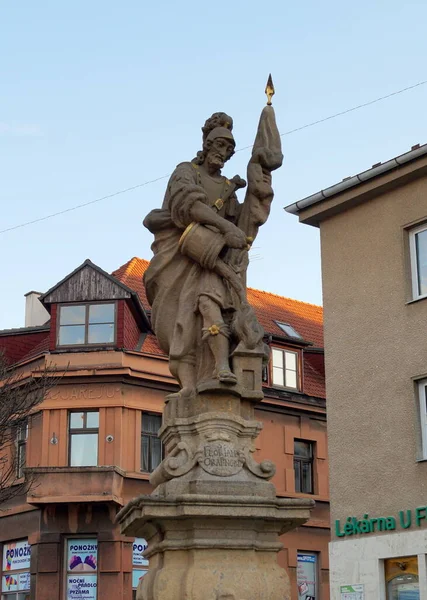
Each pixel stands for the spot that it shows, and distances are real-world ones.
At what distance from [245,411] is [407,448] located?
1209cm

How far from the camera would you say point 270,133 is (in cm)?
916

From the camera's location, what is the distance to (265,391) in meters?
32.5

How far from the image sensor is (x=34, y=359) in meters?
30.3

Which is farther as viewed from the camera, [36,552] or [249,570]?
[36,552]

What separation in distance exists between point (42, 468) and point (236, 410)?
20.9m

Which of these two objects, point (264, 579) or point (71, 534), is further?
point (71, 534)

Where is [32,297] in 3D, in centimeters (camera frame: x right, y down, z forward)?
(-591, -8, 3606)

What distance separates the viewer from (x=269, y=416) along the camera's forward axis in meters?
32.7

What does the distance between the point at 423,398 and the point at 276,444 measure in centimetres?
1277

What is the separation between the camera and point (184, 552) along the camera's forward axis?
766 centimetres

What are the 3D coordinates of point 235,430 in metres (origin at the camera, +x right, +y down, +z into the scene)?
(0.16, 0.96, 8.10)

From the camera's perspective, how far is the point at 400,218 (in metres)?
21.4

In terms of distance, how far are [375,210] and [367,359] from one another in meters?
3.02

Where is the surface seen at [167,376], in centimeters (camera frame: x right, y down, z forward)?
(-126, 210, 3028)

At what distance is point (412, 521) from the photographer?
1945cm

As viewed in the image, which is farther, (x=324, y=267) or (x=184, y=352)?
(x=324, y=267)

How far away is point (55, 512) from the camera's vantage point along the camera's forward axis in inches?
1125

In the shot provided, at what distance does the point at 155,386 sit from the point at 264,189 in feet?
70.8

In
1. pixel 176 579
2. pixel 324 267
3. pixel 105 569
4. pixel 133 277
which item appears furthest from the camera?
pixel 133 277

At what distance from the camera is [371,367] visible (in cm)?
2114

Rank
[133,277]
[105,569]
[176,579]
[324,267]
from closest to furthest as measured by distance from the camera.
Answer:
1. [176,579]
2. [324,267]
3. [105,569]
4. [133,277]

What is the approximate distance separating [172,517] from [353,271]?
49.8 feet
